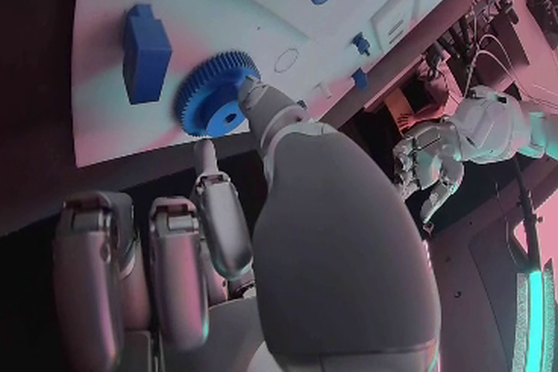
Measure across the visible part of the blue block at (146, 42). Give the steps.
True span ≈ 3.2 cm
Edges: (145, 3), (149, 102)
Span in pixels = √((149 − 145)² + (102 − 3)²) = 99 px
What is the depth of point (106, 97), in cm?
8.3
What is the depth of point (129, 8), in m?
0.058
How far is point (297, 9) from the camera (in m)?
0.097
